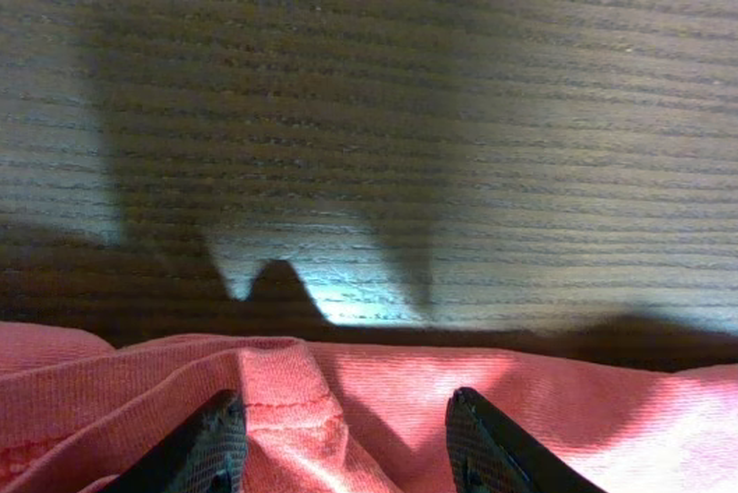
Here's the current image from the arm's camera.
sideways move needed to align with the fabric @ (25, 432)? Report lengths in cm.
Left by 5.5 cm.
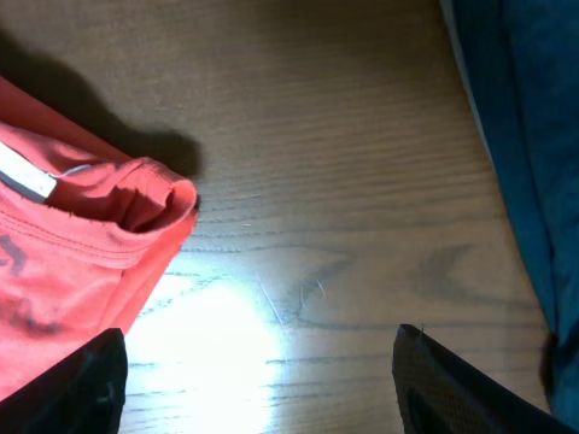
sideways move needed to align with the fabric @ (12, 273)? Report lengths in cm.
Left by 14.1 cm.
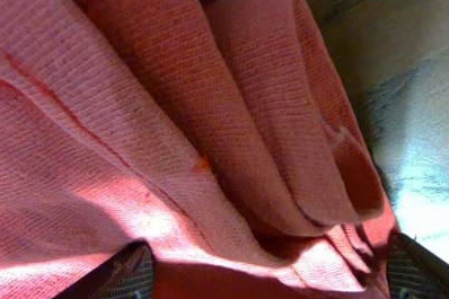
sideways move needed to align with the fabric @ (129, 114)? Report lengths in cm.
Left by 2.3 cm.
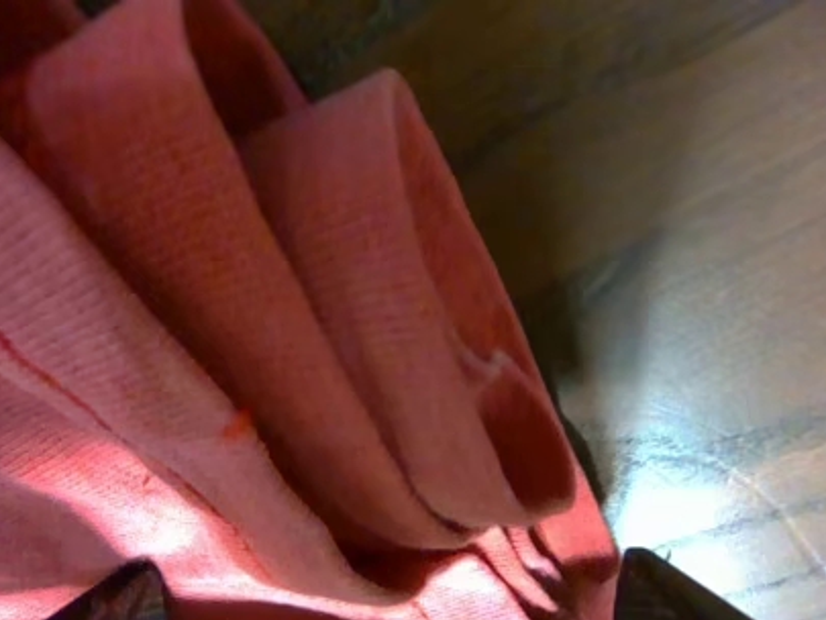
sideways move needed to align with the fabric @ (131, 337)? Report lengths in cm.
Left by 2.3 cm.
